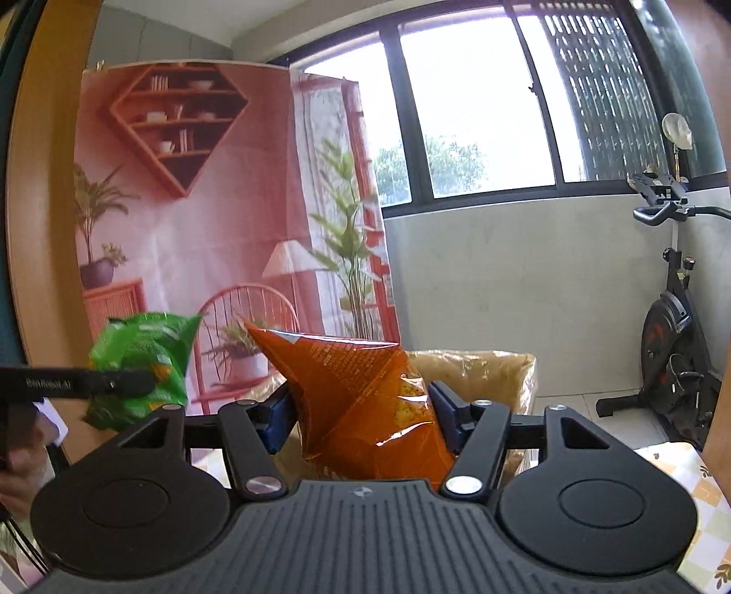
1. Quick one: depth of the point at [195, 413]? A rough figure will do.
Approximately 40 inches
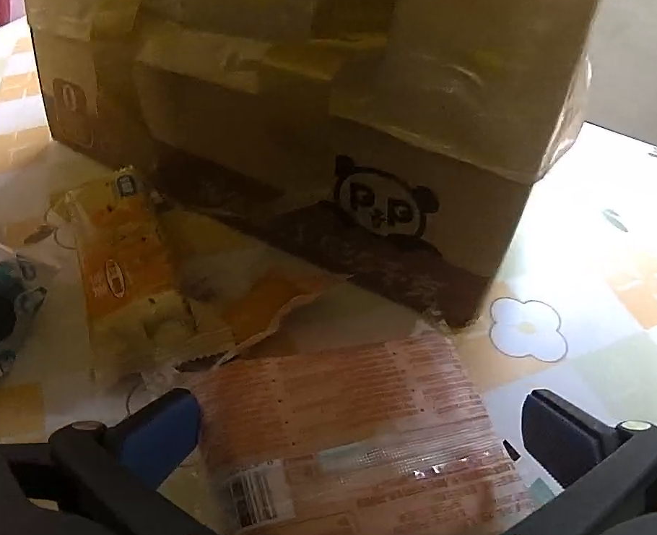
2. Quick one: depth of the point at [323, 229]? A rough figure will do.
Approximately 9 inches
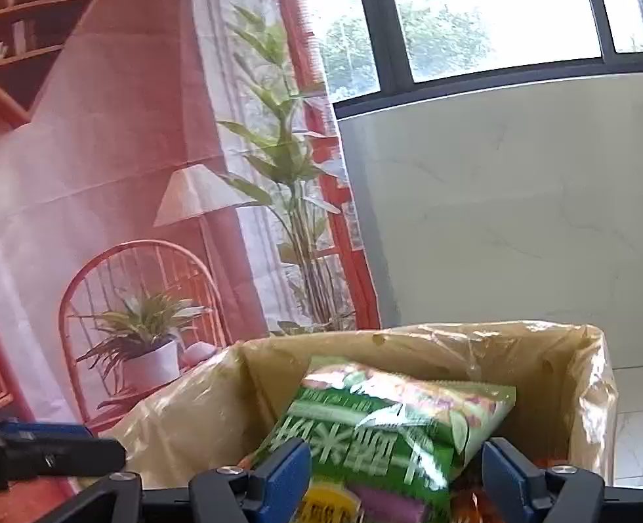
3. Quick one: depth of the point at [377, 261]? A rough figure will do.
Approximately 65 inches
